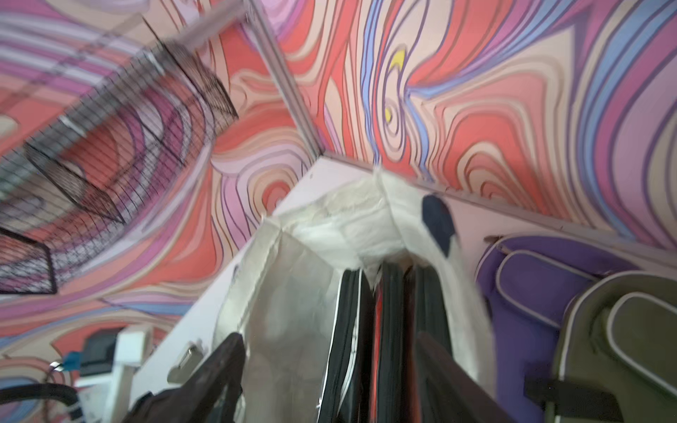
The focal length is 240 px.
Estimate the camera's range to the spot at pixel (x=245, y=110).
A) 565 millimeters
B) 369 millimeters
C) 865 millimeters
A

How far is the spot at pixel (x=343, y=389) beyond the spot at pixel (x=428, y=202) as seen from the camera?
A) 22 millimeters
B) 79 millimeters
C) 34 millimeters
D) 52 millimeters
C

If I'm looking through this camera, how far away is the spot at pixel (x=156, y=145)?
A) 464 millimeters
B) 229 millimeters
A

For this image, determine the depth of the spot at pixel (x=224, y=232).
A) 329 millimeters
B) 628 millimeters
B

